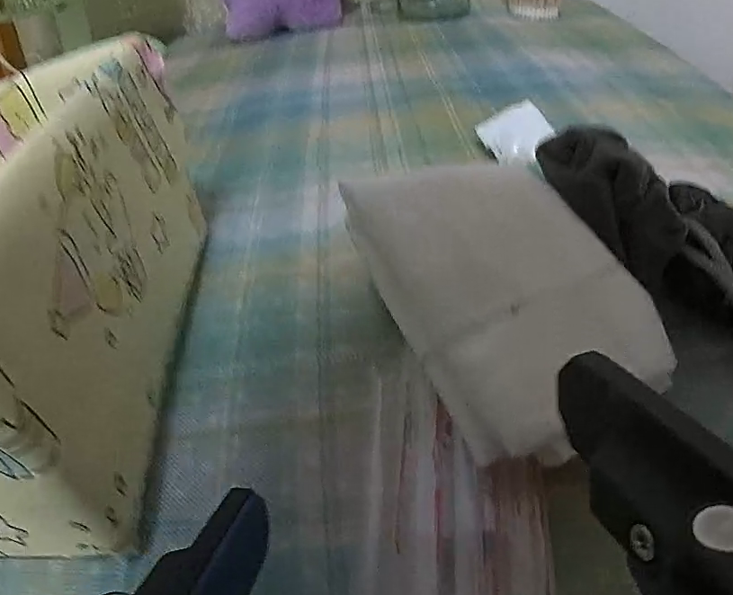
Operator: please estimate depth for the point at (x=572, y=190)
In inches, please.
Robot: roughly 7 inches
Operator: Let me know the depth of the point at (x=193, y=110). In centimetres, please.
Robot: roughly 38 centimetres
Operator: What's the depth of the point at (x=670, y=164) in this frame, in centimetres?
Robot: roughly 26 centimetres
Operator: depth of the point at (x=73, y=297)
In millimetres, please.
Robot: roughly 121 millimetres
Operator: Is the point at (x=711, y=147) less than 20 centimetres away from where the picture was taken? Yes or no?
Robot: no
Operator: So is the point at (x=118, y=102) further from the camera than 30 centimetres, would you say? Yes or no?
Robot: no
